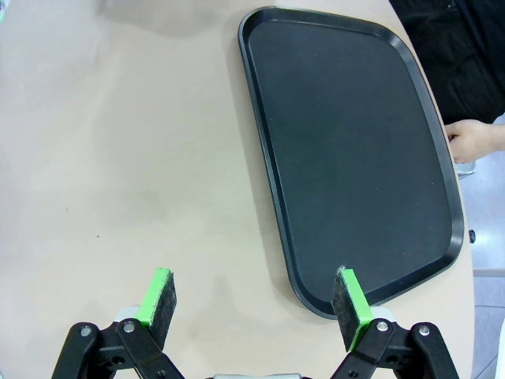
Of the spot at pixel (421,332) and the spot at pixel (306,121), the spot at pixel (306,121) is lower.
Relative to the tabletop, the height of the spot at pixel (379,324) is 6 inches.
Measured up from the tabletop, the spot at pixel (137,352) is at 6 inches.
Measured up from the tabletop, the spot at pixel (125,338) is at 6 inches.
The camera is 9 inches above the tabletop.
